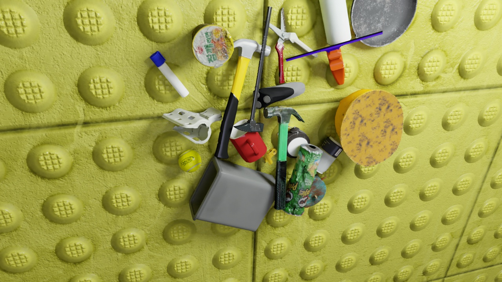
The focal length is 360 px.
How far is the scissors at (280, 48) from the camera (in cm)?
97.9
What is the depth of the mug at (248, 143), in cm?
103.7
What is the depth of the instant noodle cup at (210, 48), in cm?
87.4
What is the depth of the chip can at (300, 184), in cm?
111.2
